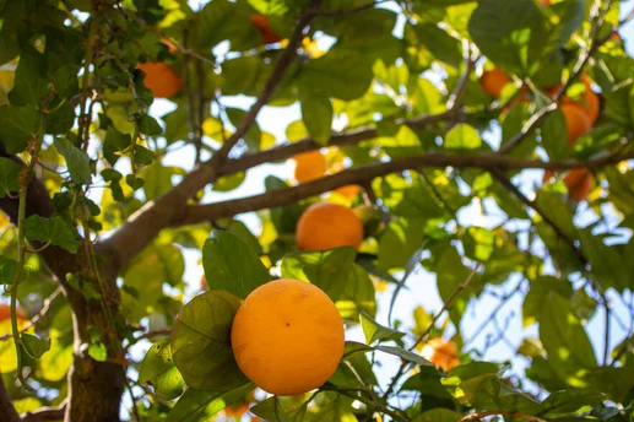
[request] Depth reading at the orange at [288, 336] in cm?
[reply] ~71.7 cm.
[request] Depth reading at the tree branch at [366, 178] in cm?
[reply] ~118.1 cm.
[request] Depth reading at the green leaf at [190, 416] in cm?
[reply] ~75.1 cm.
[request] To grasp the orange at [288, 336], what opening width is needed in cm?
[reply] ~7.5 cm.
